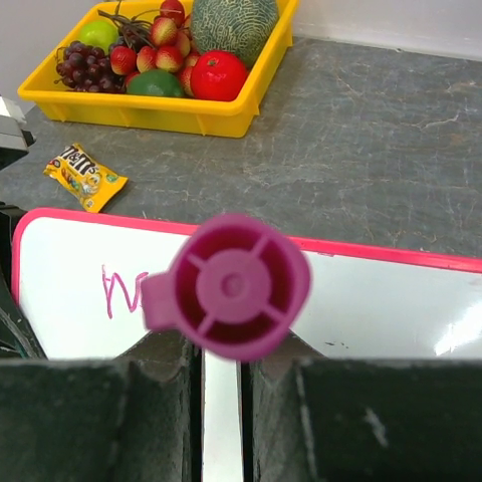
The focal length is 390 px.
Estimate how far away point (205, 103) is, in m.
0.459
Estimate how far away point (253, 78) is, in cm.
46.6
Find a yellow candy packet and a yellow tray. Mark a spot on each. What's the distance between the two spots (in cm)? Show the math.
Yellow candy packet: at (82, 176), depth ≈ 50.7 cm
Yellow tray: at (227, 119), depth ≈ 47.4 cm
Difference across the image ≈ 19.7 cm
Depth difference = 50.7 - 47.4 = 3.3 cm
Total distance = √(difference across the image² + depth difference²) = √(19.7² + 3.3²) = 20.0 cm
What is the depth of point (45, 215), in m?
0.231
